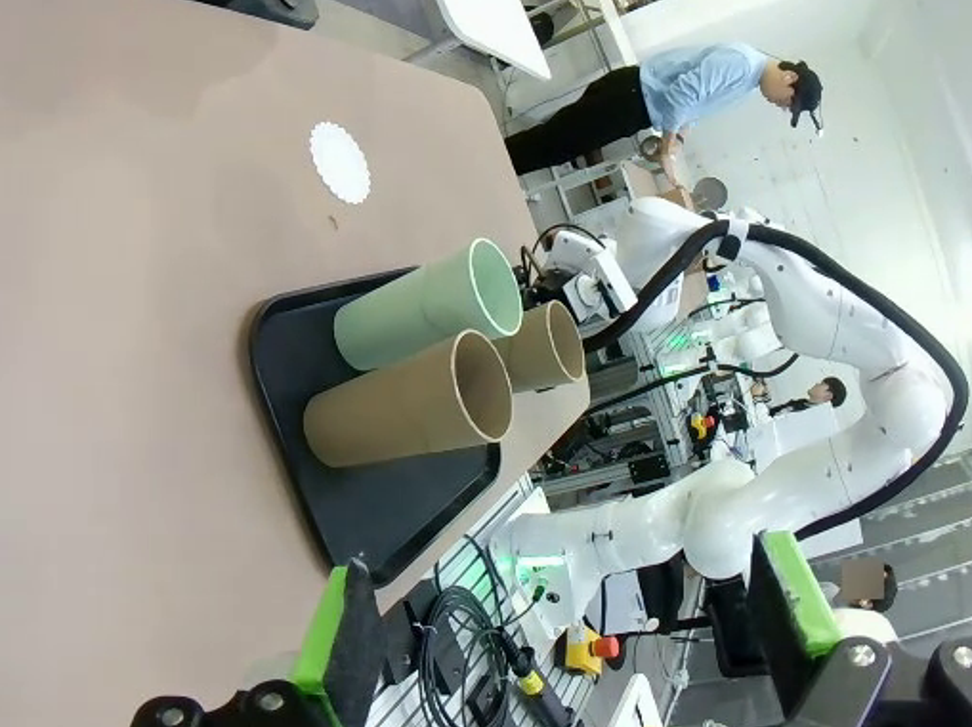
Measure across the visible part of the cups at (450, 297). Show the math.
Actual span ≈ 17.5 cm
Edge pixels: (333, 327), (517, 281)
Span in pixels = √((517 − 333)² + (327 − 281)²) = 190 px
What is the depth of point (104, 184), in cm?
42.6
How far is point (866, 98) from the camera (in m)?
4.788
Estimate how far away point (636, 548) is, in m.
1.035
